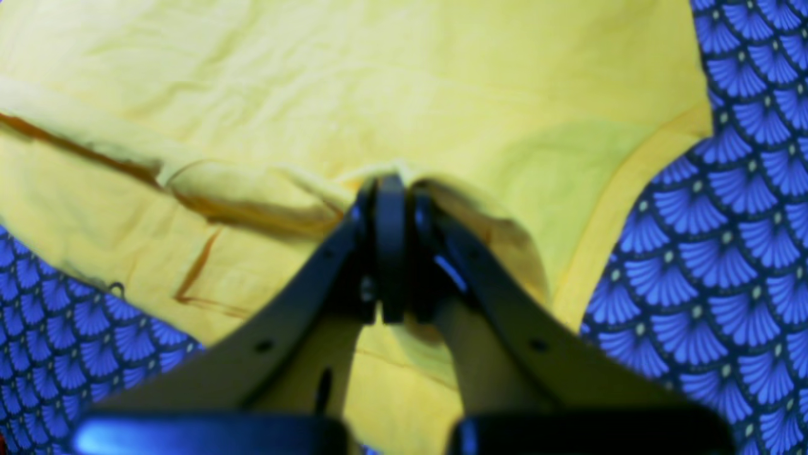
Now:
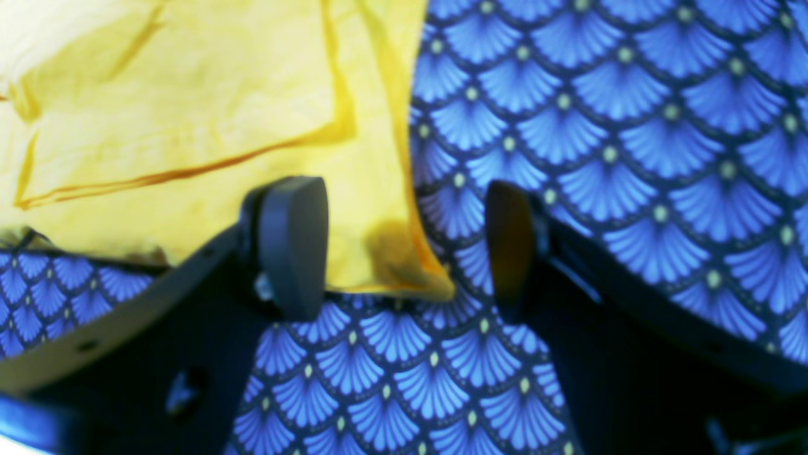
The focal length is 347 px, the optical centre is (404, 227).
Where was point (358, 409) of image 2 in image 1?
out of view
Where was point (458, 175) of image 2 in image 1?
hidden
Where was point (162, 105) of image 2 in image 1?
hidden
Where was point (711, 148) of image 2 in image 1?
out of view
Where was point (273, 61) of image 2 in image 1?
hidden
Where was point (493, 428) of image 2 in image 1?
out of view
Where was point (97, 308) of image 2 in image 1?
hidden
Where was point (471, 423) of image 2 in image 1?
out of view
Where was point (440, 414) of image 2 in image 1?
out of view
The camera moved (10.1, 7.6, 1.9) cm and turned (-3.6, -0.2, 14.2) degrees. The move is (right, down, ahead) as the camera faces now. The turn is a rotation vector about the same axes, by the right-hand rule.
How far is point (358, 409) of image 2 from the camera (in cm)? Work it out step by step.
Match in image 1: out of view, so can't triangulate
Depth ≈ 16.4 cm
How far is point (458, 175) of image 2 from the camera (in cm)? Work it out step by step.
Match in image 1: hidden, so can't triangulate
Depth ≈ 16.0 cm
